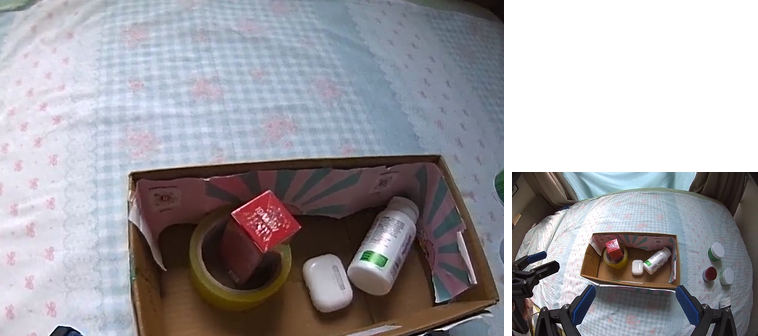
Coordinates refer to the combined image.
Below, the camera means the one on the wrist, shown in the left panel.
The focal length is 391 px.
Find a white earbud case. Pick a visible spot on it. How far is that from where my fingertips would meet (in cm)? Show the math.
Where the fingertips would meet: pixel (252, 322), depth ≈ 13.1 cm
White earbud case: pixel (326, 283), depth ≈ 38.2 cm
Ahead = object depth - fingertip depth = 38.2 - 13.1 = 25.1 cm
Right of the fingertips ≈ 7.3 cm
Down from the fingertips ≈ 2.7 cm
Distance = √(ahead² + right² + down²) = √(25.1² + 7.3² + 2.7²) = 26.3 cm
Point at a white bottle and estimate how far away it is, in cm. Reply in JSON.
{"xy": [383, 244], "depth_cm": 37.6}
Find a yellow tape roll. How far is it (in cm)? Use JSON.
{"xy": [235, 293], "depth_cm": 34.0}
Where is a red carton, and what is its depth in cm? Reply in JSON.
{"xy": [262, 229], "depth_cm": 30.3}
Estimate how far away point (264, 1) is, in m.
0.59
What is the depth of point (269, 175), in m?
0.35
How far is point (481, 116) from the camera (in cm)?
55.4
